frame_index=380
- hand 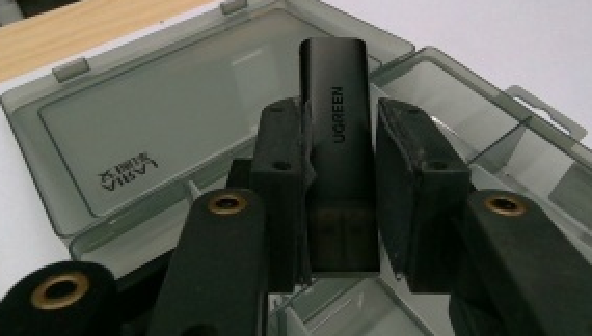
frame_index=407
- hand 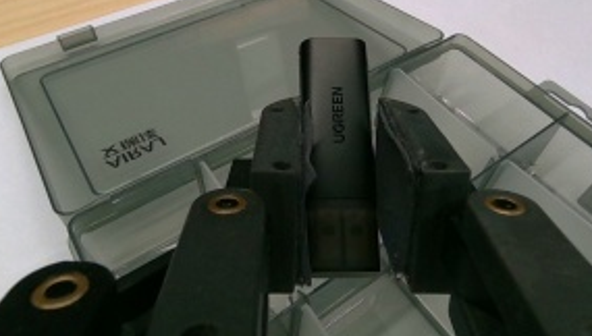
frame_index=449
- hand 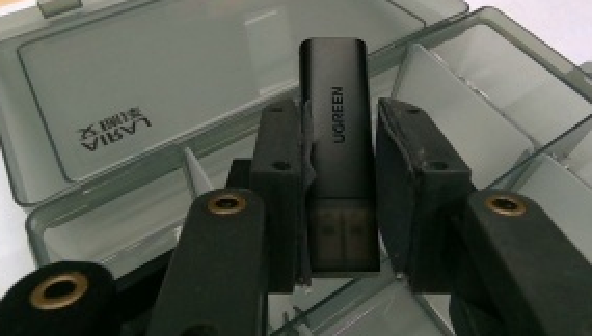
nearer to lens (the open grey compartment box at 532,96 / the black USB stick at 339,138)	The black USB stick.
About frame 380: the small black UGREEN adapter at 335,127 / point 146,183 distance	14cm.
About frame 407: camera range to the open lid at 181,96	24cm.
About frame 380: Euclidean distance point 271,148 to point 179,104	19cm.
